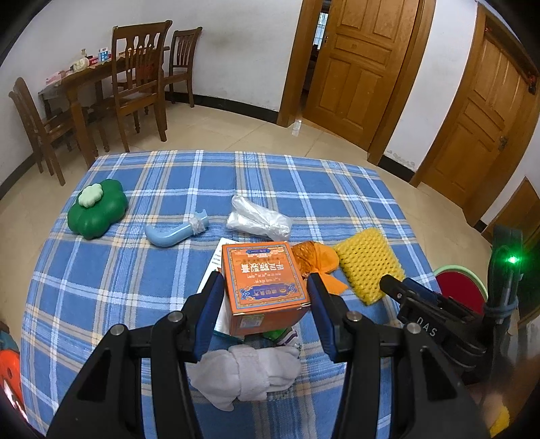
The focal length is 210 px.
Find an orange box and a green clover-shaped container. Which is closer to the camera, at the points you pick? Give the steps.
Orange box: at (269, 298), depth ≈ 10.5 cm
Green clover-shaped container: at (92, 221), depth ≈ 17.9 cm
Comparison: 10.5 < 17.9
Answer: orange box
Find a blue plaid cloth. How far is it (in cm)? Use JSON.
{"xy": [177, 182], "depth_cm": 27.1}
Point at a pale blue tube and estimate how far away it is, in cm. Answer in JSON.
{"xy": [169, 236], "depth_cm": 19.6}
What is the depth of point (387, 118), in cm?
133.4
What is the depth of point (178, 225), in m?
0.224
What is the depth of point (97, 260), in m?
0.173
